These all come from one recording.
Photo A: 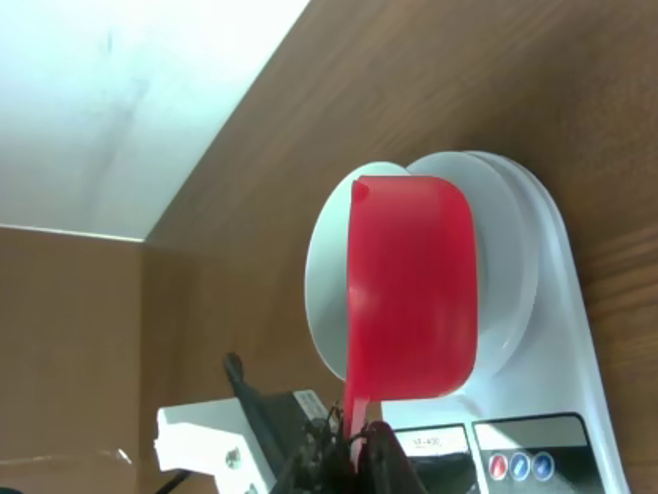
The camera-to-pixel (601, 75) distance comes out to 10.4 in.
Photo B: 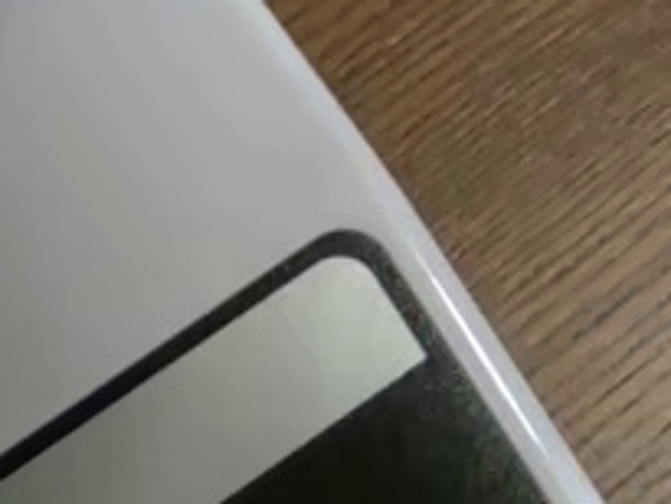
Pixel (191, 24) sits 4.2 in from the camera.
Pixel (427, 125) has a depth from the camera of 5.3 in.
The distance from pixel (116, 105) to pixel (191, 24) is 0.4 in.
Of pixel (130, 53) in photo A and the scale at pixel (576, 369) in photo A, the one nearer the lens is the scale at pixel (576, 369) in photo A.
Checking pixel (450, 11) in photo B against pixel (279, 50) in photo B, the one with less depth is pixel (279, 50) in photo B.
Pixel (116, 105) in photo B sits 4.0 in from the camera.
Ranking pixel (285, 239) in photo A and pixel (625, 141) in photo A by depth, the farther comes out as pixel (285, 239) in photo A.
